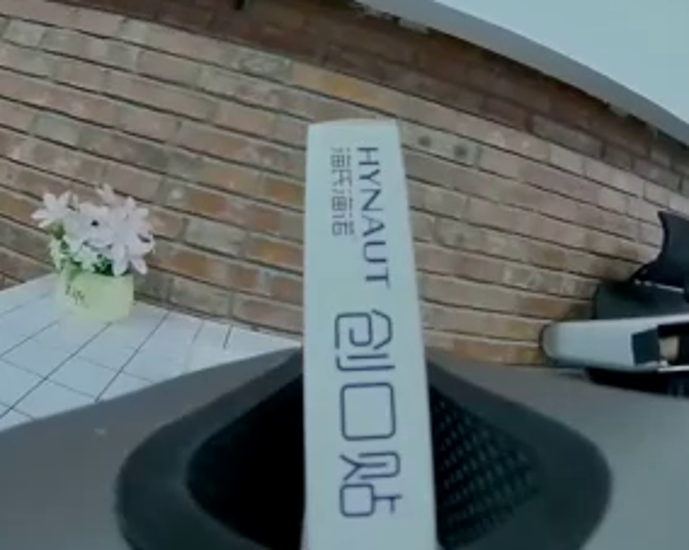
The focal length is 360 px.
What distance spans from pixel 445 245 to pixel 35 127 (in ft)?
2.933

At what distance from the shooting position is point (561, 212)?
796 mm

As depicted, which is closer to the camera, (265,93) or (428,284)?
(265,93)

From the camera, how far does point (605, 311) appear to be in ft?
2.426

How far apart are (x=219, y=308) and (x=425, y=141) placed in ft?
1.751

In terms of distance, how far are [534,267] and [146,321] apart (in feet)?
2.667

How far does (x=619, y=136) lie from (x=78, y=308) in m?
1.253

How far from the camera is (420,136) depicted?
27.59 inches

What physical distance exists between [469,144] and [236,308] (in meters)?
0.588

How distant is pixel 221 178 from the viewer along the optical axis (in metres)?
0.656

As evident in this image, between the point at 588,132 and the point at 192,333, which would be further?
the point at 588,132

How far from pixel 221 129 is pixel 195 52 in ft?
0.561

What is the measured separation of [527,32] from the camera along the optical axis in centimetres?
55.0

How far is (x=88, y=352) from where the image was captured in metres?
0.457

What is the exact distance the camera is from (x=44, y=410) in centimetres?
32.4

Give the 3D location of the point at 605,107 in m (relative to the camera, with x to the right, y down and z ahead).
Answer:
(0.688, -0.394, 0.762)

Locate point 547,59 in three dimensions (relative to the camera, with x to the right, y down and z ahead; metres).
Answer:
(0.428, -0.421, 0.605)

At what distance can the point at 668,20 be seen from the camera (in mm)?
593

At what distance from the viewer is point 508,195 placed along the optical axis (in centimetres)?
76.2

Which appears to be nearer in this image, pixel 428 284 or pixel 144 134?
pixel 144 134

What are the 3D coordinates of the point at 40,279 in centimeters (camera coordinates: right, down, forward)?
(-56.2, 4.2, 58.2)
